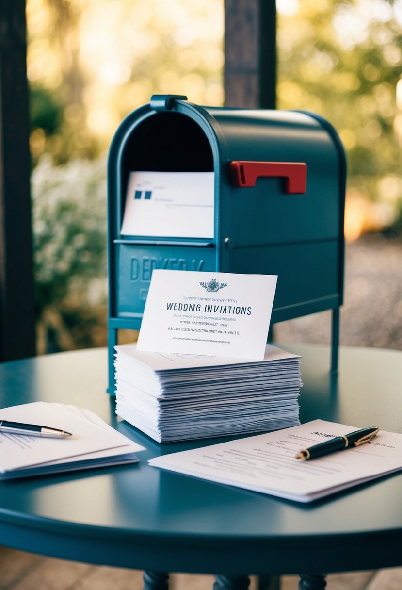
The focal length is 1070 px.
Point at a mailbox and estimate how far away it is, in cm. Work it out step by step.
Location: (247, 205)
Endpoints: (108, 189), (341, 220)
Size in pixels = √((341 − 108)² + (220 − 189)²) = 235 px
True size ≈ 34.7 cm
Depth = focal length × true size / size in pixels = 1070 × 34.7 / 235 = 158.0 cm
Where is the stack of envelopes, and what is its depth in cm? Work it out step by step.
Location: (206, 392)
Endpoints: (116, 392), (298, 394)
Size in pixels = √((298 − 116)² + (394 − 392)²) = 182 px
True size ≈ 22.8 cm
Depth = focal length × true size / size in pixels = 1070 × 22.8 / 182 = 134.0 cm
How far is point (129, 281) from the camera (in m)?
1.577
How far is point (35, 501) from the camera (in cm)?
116.5
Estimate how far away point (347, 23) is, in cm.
367.6
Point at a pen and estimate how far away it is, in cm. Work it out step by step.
Location: (338, 444)
Endpoints: (296, 458), (379, 429)
Size in pixels = √((379 − 296)² + (458 − 429)²) = 88 px
True size ≈ 10.4 cm
Depth = focal length × true size / size in pixels = 1070 × 10.4 / 88 = 126.5 cm
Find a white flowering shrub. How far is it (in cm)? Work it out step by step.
Location: (70, 253)
Endpoints: (70, 161), (70, 347)
Size in pixels = 347 − 161 = 186 px
True size ≈ 65.6 cm
Depth = focal length × true size / size in pixels = 1070 × 65.6 / 186 = 377.4 cm
